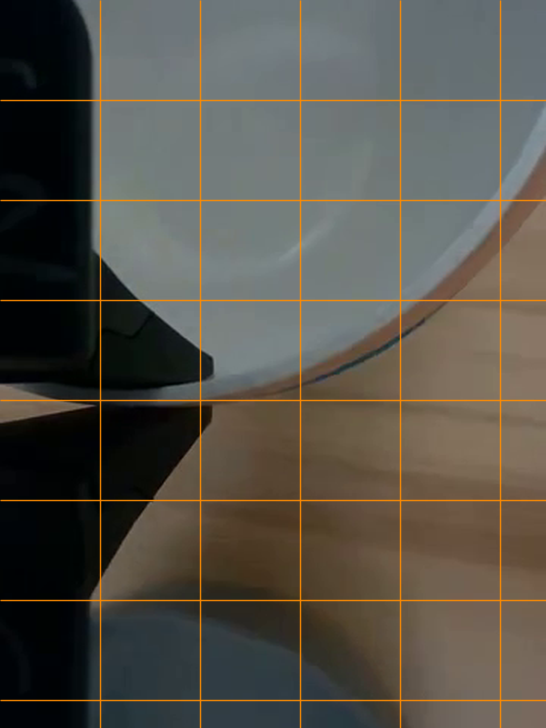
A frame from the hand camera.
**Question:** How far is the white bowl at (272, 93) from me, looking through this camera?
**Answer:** That's 13 cm.

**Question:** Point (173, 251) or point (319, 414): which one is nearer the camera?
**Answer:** Point (173, 251) is the nearer one.

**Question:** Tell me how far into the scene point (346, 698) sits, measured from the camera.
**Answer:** 17 cm, roughly.

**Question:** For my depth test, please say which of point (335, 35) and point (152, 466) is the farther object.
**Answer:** It's point (335, 35).

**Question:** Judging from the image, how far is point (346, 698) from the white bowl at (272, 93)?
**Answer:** Best guess: 19 cm.

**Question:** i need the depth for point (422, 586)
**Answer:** About 16 cm.

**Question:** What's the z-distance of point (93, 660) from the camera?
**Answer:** Somewhere near 18 cm.

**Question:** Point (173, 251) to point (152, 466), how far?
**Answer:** Estimated: 7 cm.

